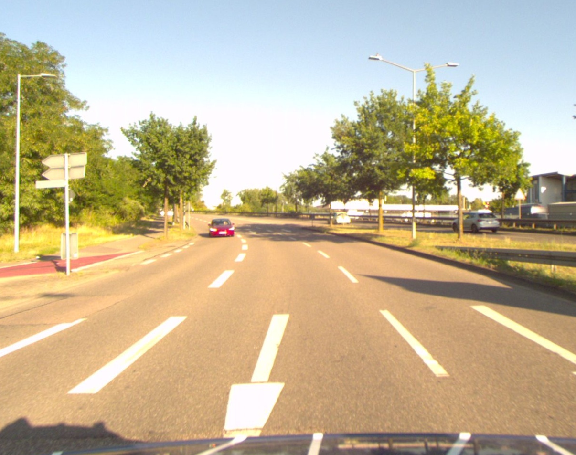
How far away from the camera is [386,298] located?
8594mm

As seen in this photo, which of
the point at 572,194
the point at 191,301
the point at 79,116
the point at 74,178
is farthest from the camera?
the point at 572,194

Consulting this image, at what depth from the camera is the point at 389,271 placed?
1226 centimetres

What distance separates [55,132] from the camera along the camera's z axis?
30644 millimetres

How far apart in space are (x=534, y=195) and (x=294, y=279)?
44.6 meters

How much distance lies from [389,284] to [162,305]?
505 cm

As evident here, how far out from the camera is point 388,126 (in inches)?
1073

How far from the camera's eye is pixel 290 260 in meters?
16.4

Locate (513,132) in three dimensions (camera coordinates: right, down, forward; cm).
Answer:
(1007, -420, 1841)

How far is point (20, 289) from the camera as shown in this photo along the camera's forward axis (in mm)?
11324

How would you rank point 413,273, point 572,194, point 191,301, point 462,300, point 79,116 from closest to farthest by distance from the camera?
point 462,300, point 191,301, point 413,273, point 79,116, point 572,194

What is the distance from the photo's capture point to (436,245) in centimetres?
1889

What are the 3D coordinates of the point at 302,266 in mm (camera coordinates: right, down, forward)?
(555, 1272, 14450)

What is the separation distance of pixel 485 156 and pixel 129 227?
34.9 m

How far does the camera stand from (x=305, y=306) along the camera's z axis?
324 inches

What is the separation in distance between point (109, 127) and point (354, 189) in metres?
20.8

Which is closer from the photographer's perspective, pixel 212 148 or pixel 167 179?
pixel 167 179

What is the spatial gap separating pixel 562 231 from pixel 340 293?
22087 millimetres

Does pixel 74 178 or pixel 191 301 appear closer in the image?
pixel 191 301

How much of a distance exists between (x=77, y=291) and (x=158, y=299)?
272cm

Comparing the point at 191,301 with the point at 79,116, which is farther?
the point at 79,116

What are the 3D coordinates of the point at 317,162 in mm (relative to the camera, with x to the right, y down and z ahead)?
(3128, -6449, 42485)

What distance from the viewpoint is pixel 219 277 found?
12405mm
